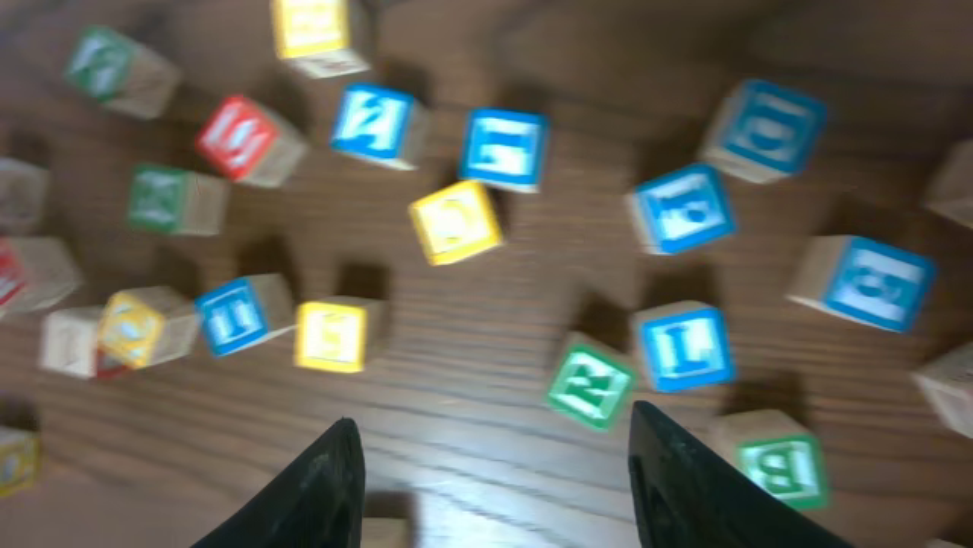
For the block near 862,280, what's the left/right correction for the gripper? Measure in mm. Answer: Right: 148 mm.
How deep is the yellow cube near 453,218 relative to the fingertips, in the gripper's pointing direction? Measure in mm. Answer: 132 mm.
I'm aiming for the yellow cube near 453,218: left or right from here? Answer: Left.
Is the gripper going to be short of the block near 862,280 even after moving 200 mm in the direction it points? Reply YES or NO. Answer: NO.
